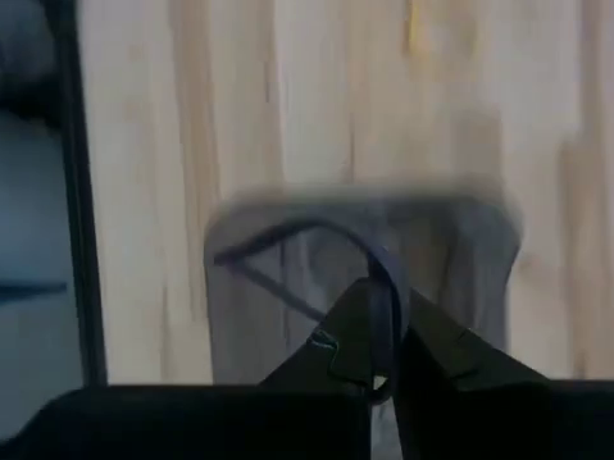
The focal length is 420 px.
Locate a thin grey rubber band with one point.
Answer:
(380, 288)

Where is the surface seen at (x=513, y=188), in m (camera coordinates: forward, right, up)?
(0.235, 0.121, 0.024)

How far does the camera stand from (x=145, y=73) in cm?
29.6

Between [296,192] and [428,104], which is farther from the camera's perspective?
[296,192]

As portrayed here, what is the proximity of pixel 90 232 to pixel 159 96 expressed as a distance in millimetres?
109

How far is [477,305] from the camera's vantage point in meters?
0.243

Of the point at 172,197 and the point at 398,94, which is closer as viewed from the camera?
the point at 398,94

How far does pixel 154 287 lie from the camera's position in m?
0.303

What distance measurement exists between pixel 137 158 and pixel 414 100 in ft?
0.629

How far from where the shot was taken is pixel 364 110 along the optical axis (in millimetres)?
257

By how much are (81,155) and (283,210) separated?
155mm

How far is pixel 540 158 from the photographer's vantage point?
0.230m

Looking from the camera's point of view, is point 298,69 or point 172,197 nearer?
point 298,69

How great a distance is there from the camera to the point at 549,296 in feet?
0.761

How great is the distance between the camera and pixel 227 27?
0.278m

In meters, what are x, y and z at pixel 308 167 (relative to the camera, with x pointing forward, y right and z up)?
(0.268, 0.001, 0.040)

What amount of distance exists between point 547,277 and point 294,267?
15.4 centimetres

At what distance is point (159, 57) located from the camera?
292 millimetres
